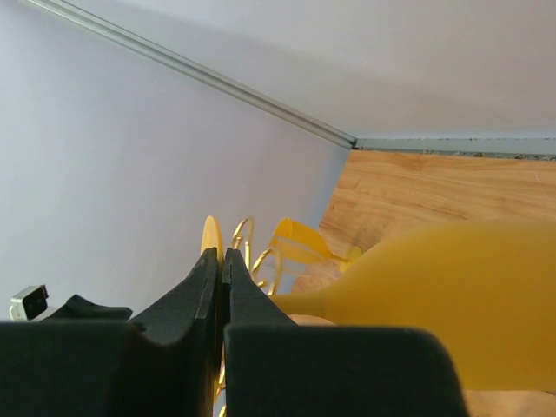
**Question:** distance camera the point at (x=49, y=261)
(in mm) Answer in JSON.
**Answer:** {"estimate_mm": 845}

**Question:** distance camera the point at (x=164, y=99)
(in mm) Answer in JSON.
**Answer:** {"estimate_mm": 857}

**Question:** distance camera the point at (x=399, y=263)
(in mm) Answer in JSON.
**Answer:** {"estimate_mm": 169}

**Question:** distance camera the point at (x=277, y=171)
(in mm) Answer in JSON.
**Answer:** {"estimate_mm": 972}

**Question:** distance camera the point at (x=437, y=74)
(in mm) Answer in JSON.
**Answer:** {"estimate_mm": 453}

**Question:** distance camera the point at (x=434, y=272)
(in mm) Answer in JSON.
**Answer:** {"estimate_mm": 163}

